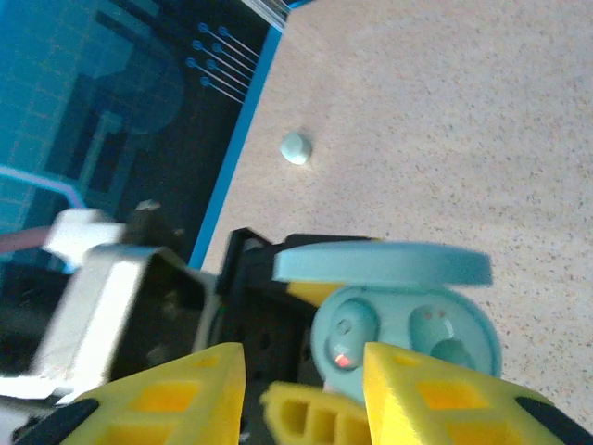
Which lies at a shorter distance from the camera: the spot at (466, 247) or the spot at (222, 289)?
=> The spot at (222, 289), by the look of it.
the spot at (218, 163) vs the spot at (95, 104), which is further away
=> The spot at (218, 163) is more distant.
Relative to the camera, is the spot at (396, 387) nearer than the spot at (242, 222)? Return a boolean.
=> True
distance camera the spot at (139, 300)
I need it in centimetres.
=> Estimated at 9.9 cm.
